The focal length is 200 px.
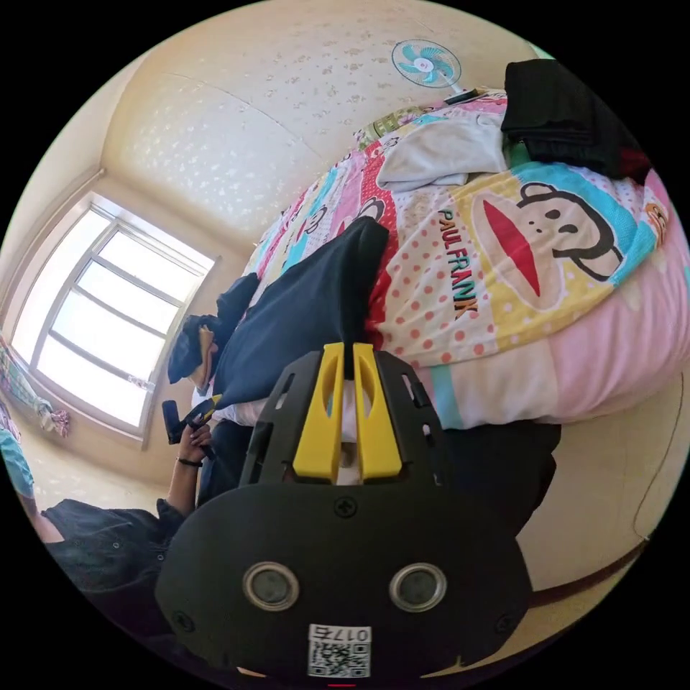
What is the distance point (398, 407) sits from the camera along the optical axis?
0.08 meters

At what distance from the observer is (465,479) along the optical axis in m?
0.14

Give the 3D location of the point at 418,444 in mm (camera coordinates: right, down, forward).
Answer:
(26, 33, 65)

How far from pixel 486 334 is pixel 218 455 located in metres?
0.68

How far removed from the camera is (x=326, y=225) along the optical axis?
57.4 cm

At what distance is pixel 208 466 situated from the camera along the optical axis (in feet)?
1.54

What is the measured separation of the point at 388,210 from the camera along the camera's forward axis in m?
0.35

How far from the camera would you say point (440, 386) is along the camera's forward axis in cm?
16.5

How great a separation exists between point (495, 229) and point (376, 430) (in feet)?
0.83

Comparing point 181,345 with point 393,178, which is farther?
point 181,345

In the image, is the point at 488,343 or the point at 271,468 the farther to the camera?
the point at 488,343

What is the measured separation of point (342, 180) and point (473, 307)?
99.2 centimetres

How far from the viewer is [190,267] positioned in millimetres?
1649

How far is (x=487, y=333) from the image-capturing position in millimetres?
139

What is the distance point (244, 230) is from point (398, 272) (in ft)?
7.03

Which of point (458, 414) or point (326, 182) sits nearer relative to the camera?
point (458, 414)

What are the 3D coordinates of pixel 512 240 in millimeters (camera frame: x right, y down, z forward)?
(174, -116, 148)

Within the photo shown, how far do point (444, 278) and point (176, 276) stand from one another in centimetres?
239.9

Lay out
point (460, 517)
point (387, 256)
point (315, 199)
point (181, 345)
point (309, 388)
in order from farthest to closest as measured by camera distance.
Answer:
point (315, 199)
point (181, 345)
point (387, 256)
point (309, 388)
point (460, 517)

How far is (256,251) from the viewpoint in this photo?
1462 millimetres

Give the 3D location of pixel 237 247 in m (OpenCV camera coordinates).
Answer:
(-1.188, -1.138, 1.863)

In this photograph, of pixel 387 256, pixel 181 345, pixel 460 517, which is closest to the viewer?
pixel 460 517

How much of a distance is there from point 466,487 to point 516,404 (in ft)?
0.27
